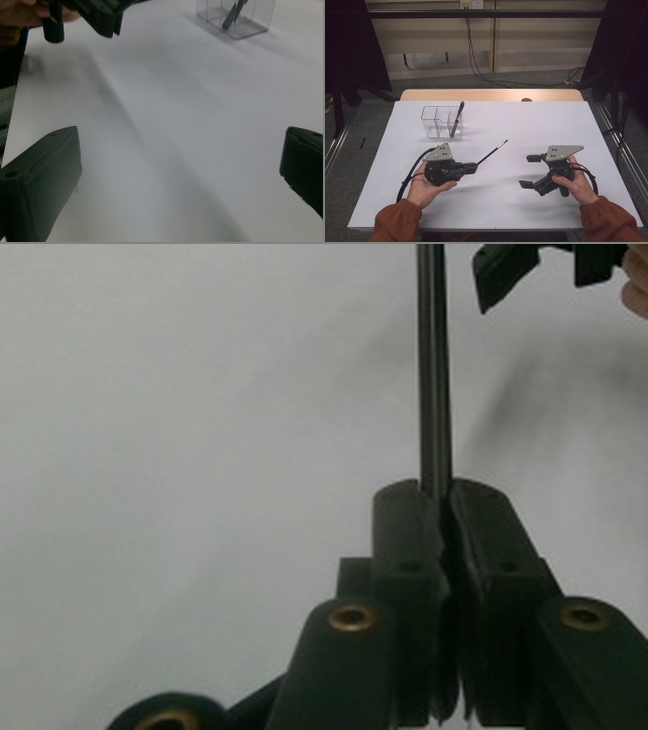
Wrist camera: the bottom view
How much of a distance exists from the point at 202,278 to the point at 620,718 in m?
0.360

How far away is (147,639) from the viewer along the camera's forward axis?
179 mm

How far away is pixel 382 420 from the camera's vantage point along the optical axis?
27.4 centimetres

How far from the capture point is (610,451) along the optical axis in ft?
0.895

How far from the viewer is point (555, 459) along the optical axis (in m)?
0.264

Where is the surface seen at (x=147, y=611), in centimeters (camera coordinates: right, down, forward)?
(-5.6, 4.0, 18.6)

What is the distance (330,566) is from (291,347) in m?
0.154

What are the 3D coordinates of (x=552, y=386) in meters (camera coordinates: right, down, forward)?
(0.132, -0.058, 0.314)

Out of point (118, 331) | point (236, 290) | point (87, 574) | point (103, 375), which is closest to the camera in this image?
point (87, 574)

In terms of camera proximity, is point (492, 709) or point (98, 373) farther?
point (98, 373)

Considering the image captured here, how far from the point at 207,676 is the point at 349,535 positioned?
0.074m

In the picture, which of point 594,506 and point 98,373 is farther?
point 98,373

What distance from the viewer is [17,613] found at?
181 millimetres

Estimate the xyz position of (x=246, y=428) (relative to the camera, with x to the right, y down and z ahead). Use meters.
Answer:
(-0.034, -0.026, 0.259)

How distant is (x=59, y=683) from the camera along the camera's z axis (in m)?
0.166

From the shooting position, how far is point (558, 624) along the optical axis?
0.223 ft

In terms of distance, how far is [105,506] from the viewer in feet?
0.713

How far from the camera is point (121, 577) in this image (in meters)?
0.195

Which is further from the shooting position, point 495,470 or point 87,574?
point 495,470

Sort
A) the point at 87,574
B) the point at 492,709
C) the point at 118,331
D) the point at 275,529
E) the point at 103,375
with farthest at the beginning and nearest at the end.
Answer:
the point at 118,331
the point at 103,375
the point at 275,529
the point at 87,574
the point at 492,709

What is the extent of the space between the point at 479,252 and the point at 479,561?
0.633 ft

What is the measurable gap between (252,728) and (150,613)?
128 millimetres

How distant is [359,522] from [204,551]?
59mm
